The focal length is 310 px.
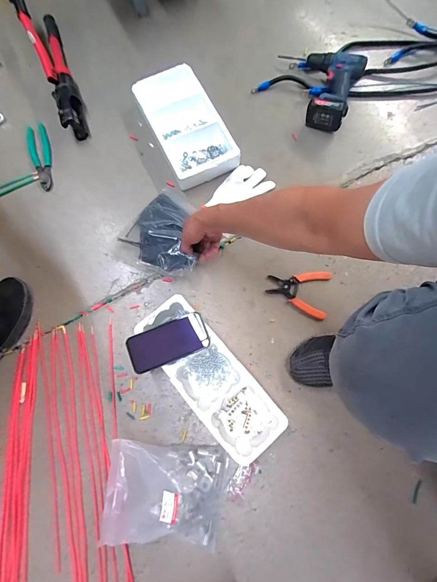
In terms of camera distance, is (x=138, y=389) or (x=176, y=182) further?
(x=176, y=182)

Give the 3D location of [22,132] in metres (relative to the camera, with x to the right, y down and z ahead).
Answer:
(-0.541, -0.438, 0.860)

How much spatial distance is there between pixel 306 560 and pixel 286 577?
0.048 meters

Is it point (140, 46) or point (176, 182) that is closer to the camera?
point (176, 182)

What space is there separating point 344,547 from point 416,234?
0.655m

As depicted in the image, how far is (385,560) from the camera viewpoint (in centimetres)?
60.1

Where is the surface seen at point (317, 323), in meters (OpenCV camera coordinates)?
(0.226, 0.074, 0.707)

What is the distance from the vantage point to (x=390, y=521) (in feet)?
2.026

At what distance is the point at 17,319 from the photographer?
0.692 metres

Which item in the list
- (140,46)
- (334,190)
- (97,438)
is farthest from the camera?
(140,46)

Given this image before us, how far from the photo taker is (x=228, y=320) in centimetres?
71.5

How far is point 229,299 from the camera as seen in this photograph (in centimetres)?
72.8

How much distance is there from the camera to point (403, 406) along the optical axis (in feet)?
0.670

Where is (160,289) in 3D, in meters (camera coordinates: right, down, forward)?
(-0.138, -0.003, 0.737)

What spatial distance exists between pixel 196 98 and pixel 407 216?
744 millimetres

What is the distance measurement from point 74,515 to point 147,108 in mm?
964

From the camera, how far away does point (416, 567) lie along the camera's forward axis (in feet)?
1.960

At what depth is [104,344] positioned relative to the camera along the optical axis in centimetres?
70.4

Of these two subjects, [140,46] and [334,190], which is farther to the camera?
[140,46]

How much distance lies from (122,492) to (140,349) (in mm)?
259

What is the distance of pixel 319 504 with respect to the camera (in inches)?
24.69

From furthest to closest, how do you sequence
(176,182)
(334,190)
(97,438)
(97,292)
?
(176,182) > (97,292) > (97,438) > (334,190)

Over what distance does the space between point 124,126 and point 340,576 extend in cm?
114.0
